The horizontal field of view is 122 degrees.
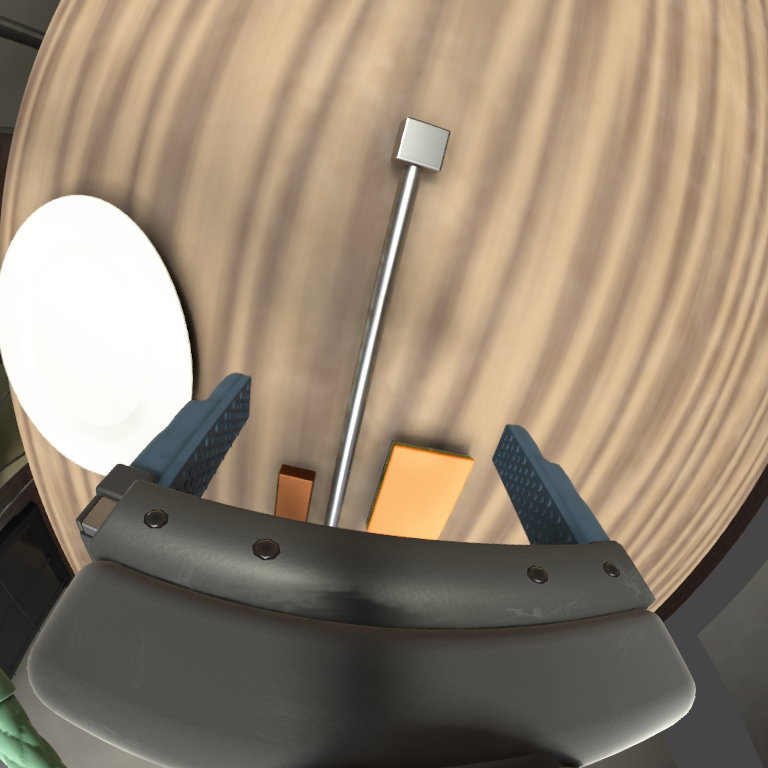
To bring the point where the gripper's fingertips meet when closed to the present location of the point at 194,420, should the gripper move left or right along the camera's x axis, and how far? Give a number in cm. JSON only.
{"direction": "left", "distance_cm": 5.7}

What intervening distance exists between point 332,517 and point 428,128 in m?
0.302

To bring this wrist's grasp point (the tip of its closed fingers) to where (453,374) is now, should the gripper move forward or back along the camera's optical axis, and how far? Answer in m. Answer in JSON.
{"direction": "forward", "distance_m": 0.109}

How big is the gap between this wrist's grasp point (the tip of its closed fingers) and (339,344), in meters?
0.112

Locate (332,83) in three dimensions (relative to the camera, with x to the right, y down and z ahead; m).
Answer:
(-0.034, -0.198, 0.179)

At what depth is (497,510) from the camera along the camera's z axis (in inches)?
12.40

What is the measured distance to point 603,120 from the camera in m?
0.183

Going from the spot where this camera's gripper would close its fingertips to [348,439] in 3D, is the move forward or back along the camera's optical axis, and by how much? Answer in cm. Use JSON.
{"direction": "forward", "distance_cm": 11.3}

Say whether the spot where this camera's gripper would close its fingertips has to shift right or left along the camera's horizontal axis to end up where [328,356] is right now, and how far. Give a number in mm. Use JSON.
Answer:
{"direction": "left", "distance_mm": 37}

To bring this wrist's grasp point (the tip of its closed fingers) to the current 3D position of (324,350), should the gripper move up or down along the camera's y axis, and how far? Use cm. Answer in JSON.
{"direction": "up", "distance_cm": 3.9}

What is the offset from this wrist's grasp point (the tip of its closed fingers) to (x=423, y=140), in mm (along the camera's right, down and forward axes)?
(26, -161, 30)

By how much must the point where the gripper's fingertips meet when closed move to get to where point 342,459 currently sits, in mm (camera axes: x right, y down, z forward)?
(-30, 42, 120)

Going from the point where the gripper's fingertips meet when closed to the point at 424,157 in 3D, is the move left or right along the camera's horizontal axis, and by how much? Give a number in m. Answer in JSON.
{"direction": "right", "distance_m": 0.026}

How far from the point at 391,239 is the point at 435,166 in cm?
5.4

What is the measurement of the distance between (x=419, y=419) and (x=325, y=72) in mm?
263

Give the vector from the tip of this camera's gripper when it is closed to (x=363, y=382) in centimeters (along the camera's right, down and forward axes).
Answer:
(-1.2, -1.7, 9.5)

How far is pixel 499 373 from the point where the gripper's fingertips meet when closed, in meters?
0.143

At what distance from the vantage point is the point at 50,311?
0.736 ft

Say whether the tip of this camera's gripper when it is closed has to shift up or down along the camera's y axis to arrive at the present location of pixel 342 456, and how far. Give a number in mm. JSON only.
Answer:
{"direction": "down", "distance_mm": 40}

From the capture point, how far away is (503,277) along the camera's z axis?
0.233 metres
